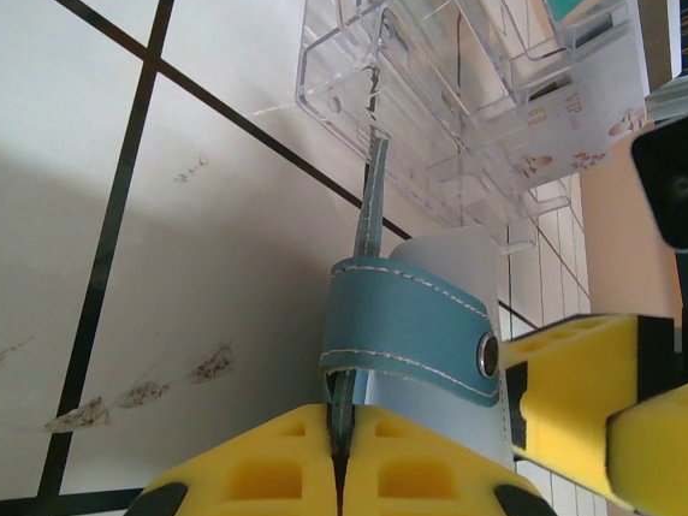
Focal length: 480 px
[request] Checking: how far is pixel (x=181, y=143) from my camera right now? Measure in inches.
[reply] 4.8
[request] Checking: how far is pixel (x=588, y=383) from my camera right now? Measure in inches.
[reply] 5.5
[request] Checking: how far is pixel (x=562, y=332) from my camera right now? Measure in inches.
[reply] 6.0
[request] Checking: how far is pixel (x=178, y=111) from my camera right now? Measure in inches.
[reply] 4.8
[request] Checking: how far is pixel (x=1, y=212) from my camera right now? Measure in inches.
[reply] 3.3
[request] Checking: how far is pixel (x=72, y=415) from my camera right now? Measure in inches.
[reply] 3.6
